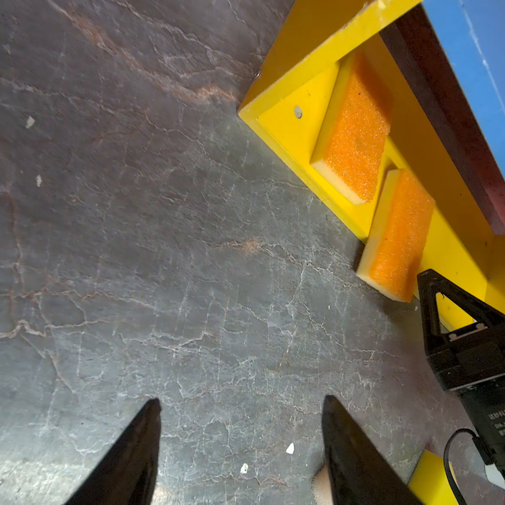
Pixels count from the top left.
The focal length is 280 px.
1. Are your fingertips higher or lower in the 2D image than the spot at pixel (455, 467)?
Higher
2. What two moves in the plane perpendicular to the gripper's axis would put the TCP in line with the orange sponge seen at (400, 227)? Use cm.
Right by 17.0 centimeters, down by 2.5 centimeters
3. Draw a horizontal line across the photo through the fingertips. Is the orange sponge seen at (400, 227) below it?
No
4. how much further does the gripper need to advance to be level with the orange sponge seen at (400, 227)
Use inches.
About 8.4 inches
